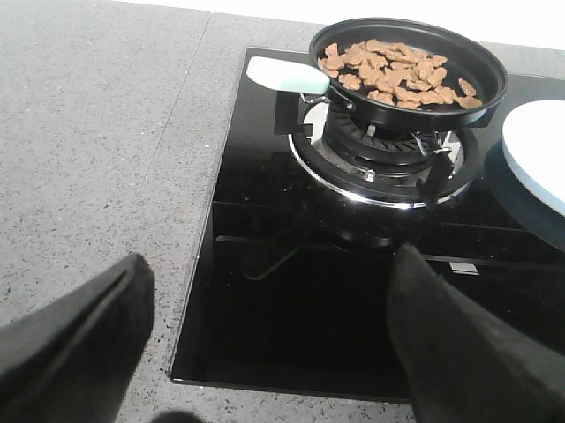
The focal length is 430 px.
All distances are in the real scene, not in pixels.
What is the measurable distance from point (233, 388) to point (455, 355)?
19.7 centimetres

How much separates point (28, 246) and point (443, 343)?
0.31 metres

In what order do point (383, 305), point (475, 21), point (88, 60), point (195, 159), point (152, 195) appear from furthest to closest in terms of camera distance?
point (475, 21), point (88, 60), point (195, 159), point (152, 195), point (383, 305)

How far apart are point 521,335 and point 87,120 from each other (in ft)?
1.40

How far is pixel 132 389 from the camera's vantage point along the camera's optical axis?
24.9cm

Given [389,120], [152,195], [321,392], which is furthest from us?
[152,195]

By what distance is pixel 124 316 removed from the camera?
0.09 metres

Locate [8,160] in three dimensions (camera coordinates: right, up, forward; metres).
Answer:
(-0.235, 0.027, 0.373)

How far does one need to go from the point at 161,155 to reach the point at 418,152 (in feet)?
0.74

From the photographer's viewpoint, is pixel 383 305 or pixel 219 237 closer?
pixel 383 305

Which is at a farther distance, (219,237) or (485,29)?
(485,29)

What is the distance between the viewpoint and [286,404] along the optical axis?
25.0 centimetres

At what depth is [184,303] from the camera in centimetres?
28.7

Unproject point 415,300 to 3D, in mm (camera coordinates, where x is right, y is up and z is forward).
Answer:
(31, -25, 100)

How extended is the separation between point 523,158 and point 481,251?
0.12 meters

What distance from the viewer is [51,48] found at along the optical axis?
51.2 cm

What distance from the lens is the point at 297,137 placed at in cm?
39.8

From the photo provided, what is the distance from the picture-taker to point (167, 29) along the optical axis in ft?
1.88

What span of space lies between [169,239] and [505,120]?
0.34 meters

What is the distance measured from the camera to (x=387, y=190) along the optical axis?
358 millimetres

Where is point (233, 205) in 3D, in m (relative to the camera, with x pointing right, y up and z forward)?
(-0.041, -0.011, 0.353)

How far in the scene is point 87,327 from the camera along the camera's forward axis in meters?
0.08

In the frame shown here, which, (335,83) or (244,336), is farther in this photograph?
(335,83)
